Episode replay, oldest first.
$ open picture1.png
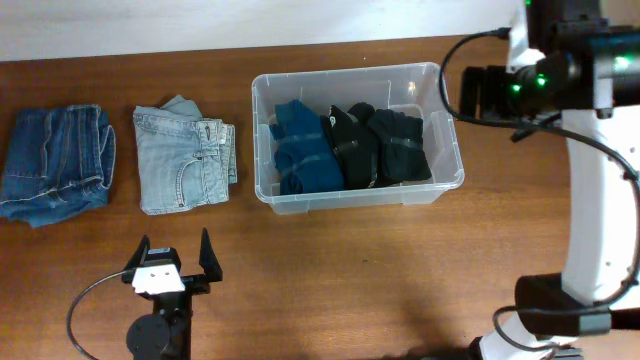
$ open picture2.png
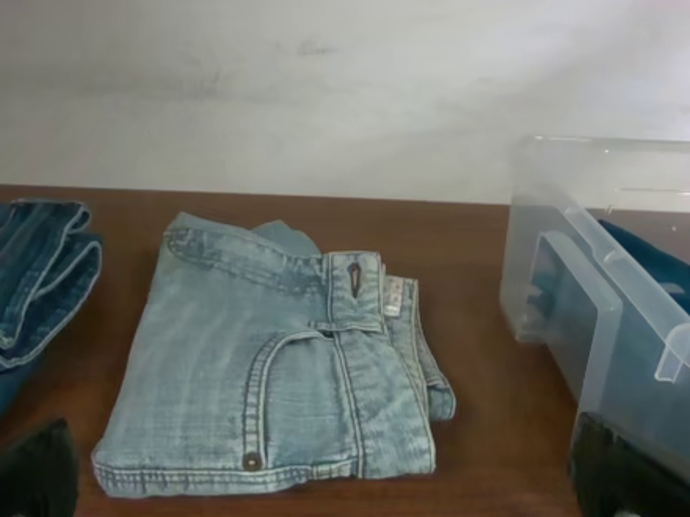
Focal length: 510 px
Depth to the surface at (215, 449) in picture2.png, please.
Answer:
25.2cm.
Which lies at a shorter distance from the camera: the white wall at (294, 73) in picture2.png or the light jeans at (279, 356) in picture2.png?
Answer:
The light jeans.
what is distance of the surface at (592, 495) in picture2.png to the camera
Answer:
8.9cm.
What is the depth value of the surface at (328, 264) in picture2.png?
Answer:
39.4cm.
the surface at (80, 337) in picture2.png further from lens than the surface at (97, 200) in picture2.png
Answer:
No.
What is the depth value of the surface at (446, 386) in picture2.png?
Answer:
30.9cm.
